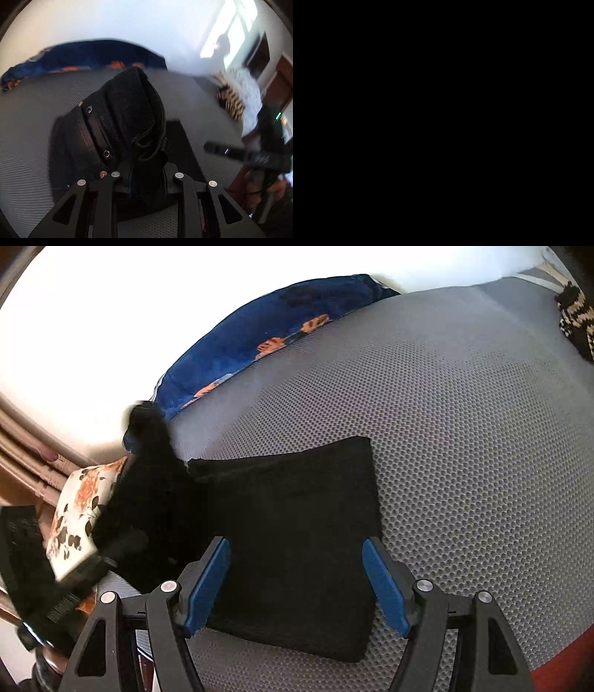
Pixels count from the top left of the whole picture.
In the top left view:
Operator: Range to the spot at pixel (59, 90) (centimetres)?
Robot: 25.9 centimetres.
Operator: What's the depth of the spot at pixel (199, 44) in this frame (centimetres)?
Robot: I'd estimate 48.2 centimetres.
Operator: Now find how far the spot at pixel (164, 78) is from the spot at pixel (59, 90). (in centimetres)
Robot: It comes to 40.4 centimetres.
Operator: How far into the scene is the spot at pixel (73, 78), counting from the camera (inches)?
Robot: Approximately 11.9 inches.
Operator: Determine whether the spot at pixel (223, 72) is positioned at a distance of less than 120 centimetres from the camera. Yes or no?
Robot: yes
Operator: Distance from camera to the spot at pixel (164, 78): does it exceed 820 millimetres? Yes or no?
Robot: no
